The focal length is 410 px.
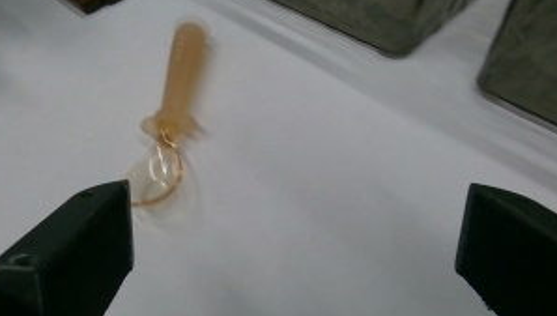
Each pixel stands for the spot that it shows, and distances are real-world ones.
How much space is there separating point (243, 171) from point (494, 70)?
0.397 feet

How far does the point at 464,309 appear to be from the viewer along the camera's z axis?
0.139 meters

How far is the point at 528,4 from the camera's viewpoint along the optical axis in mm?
163

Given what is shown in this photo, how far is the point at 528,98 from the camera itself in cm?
18.4

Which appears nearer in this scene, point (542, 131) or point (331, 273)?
point (331, 273)

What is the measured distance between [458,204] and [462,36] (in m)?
0.111

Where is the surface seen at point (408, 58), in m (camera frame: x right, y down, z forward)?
(0.069, -0.053, 0.222)

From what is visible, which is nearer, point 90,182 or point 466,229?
point 466,229

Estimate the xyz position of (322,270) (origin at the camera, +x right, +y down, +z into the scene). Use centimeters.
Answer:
(1.6, 4.2, 15.1)

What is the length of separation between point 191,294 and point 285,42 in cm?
15.4

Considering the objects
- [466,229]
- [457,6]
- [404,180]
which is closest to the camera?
[466,229]

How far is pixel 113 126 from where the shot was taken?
0.206m

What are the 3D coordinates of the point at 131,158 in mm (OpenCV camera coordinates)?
(-71, 0, 191)

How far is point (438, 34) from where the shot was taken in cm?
23.3

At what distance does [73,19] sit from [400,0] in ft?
0.706

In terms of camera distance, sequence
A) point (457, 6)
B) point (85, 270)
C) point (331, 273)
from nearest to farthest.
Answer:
point (85, 270) < point (331, 273) < point (457, 6)

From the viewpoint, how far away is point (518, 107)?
191mm

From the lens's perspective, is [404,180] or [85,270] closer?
[85,270]

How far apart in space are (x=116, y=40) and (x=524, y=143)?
0.232m

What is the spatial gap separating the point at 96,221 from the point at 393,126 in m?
0.150

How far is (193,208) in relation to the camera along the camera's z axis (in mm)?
172

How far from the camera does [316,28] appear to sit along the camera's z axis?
24.4 cm

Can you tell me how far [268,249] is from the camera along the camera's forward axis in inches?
6.19
